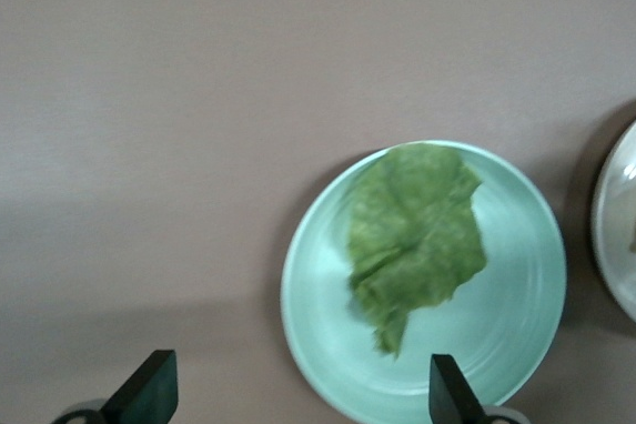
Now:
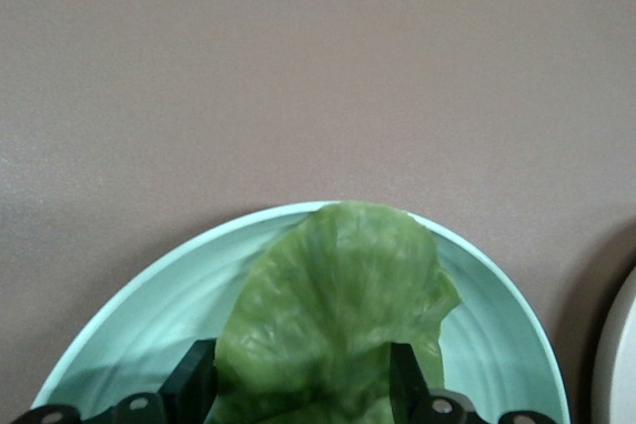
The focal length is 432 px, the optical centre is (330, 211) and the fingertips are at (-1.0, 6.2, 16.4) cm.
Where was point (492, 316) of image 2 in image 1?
[504, 186]
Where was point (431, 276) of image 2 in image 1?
[458, 173]
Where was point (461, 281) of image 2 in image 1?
[481, 170]
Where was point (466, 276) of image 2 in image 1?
[483, 168]
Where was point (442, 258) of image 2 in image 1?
[466, 161]
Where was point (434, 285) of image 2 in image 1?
[460, 177]
